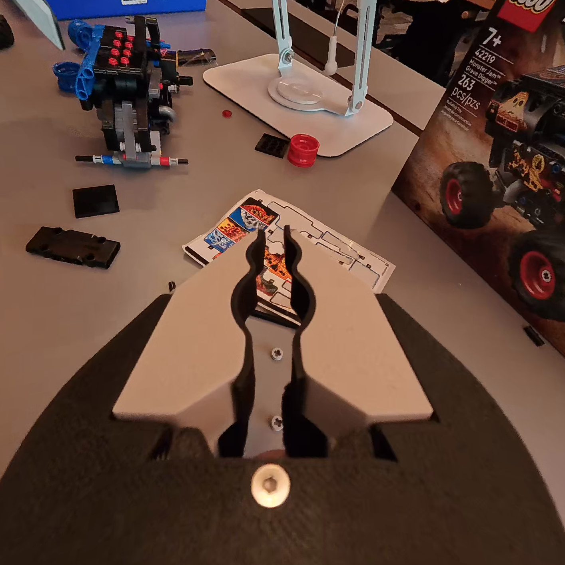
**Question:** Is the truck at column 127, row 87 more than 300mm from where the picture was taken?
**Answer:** no

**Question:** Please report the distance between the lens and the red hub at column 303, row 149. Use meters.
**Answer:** 0.319m

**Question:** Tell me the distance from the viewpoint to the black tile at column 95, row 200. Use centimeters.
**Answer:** 25.9cm

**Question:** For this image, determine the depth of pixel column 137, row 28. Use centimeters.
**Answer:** 25.0cm

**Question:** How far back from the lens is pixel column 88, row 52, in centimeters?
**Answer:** 22.6cm

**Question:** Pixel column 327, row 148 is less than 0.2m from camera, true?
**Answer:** no

